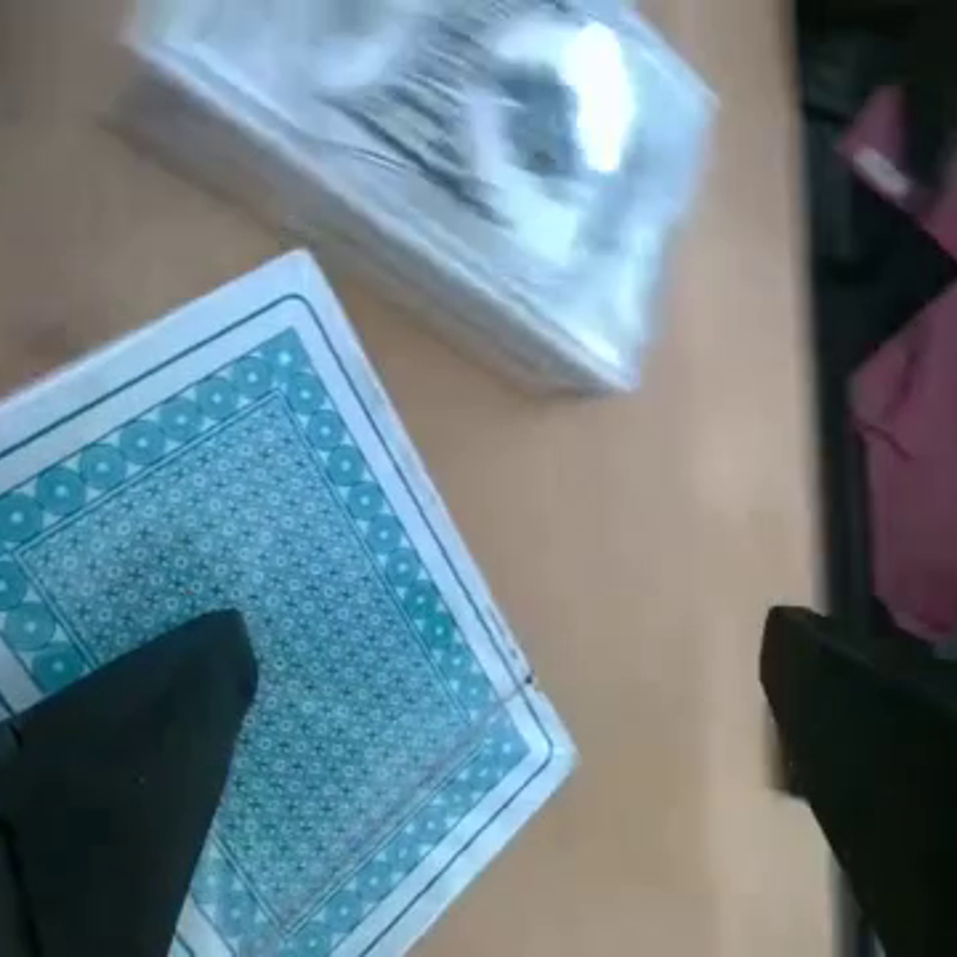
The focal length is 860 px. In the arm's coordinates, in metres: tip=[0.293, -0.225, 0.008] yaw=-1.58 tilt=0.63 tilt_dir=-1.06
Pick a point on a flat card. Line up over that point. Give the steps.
Flat card: pixel (211, 599)
Where the gripper would land: (448, 624)
Gap right in the picture: about -0.033 m
Gap up in the picture: about 0.007 m
Picture right, in the arm's axes = (cos(yaw), sin(yaw)) = (cos(-1.58), sin(-1.58)) = (-0.009, -1.000)
Picture up, in the arm's axes = (-sin(yaw), cos(yaw)) = (1.000, -0.009)
Move = gap right * picture right + gap up * picture up = -0.033 * (-0.009, -1.000) + 0.007 * (1.000, -0.009) = (0.007, 0.033) m
Target = tip + move = (0.293, -0.225) + (0.007, 0.033) = (0.300, -0.192) m
Length of the move = sqrt(0.007^2 + 0.033^2) = 0.034 m
Already lined up (within 0.02 m)? 0.034 >= 0.02, so no
